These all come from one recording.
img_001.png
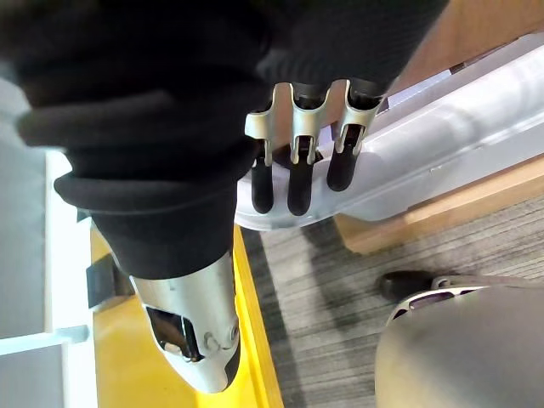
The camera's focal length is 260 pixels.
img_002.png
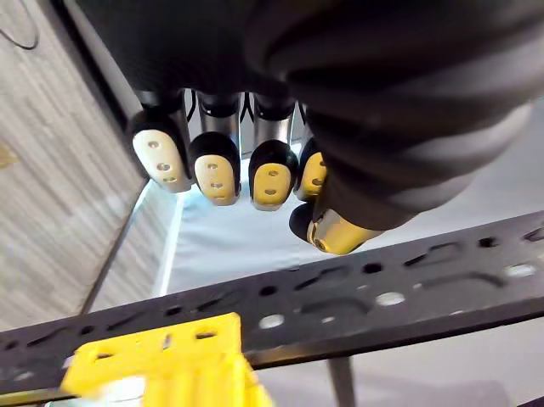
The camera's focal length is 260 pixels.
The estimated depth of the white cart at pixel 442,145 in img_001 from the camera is 5.5 in.
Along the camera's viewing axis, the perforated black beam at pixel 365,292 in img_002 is 3.0 in out.
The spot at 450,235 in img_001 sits 20.5 in from the camera.
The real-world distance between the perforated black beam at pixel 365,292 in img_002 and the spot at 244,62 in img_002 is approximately 2.9 in.
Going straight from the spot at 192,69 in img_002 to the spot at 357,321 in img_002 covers 3.3 in.
